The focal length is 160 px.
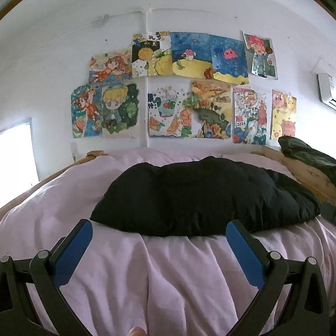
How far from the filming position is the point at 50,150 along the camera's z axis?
0.994 metres

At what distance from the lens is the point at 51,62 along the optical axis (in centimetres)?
79.0

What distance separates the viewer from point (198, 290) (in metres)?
0.170

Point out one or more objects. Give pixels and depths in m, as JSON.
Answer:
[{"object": "pink duvet", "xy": [183, 279], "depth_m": 0.192}]

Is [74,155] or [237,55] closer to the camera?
[237,55]

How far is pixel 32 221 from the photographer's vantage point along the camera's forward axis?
0.254 m

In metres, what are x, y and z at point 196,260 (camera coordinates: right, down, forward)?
(0.050, 0.153, 0.229)

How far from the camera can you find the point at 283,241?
0.249 meters

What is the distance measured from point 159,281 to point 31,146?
58.04 inches

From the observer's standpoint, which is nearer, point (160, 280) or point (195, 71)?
point (160, 280)

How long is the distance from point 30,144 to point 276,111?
80.04 inches

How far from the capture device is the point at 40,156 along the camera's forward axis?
1007 millimetres

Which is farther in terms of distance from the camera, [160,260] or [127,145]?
[127,145]

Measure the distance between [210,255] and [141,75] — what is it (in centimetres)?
98.4

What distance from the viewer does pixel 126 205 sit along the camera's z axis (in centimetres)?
32.9

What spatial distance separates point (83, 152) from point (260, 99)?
130.5cm

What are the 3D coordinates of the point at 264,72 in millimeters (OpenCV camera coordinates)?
(677, -658, 790)

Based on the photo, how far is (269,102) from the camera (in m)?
0.905
